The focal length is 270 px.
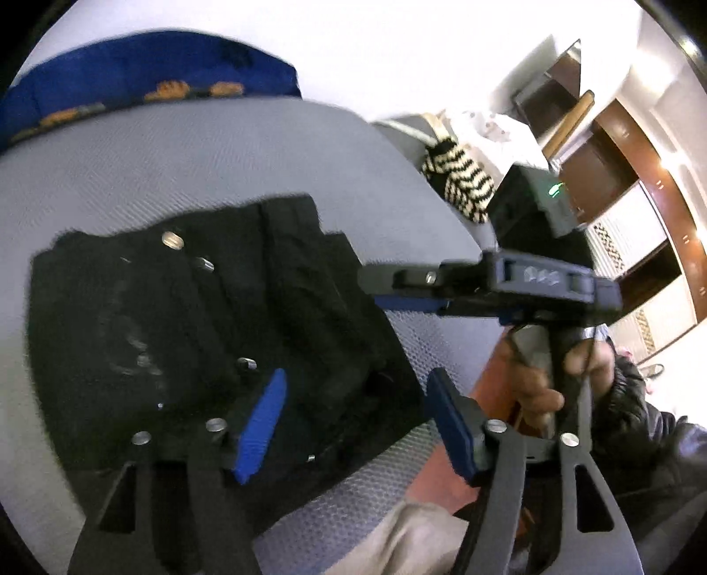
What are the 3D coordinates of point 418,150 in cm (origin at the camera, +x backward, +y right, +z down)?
(-67.5, 18.8, -41.9)

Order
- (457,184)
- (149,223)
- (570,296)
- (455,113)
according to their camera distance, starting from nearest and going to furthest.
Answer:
(570,296) → (149,223) → (457,184) → (455,113)

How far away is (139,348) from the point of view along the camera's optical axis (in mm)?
125

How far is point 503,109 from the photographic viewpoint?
3.149ft

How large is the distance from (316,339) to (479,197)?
631 mm

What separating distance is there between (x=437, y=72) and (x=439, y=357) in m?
0.851

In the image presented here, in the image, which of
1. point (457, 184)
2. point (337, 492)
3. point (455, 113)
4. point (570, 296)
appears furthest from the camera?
point (455, 113)

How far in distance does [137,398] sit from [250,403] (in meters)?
0.099

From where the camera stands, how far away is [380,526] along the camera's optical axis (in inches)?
5.71

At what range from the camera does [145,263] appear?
0.490 ft

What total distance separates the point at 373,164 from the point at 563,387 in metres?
0.419

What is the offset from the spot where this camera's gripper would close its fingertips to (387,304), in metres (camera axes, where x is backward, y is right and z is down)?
(-0.012, 0.019, -0.031)

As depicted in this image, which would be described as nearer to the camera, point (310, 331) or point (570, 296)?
point (570, 296)

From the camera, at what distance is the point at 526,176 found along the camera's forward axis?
135mm

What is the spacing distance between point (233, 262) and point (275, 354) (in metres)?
0.075

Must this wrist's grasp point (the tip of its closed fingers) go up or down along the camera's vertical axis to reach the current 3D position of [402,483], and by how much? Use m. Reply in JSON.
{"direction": "down", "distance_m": 0.109}

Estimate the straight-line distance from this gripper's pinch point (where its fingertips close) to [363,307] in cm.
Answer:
9.9

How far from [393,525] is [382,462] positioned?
58 millimetres

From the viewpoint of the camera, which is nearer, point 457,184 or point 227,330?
point 227,330

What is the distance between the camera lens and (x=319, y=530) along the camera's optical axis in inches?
4.92

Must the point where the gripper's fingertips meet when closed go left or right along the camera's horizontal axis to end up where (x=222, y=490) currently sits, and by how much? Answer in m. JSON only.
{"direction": "left", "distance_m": 0.028}

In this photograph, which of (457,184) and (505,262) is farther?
(457,184)

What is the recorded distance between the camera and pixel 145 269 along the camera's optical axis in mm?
148

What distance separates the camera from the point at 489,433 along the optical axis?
0.210 ft

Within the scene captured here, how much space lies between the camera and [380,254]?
0.304 meters

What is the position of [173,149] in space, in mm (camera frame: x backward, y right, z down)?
(-220, -199, -165)

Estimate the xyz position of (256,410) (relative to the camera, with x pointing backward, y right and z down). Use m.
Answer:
(-0.078, -0.031, 0.036)
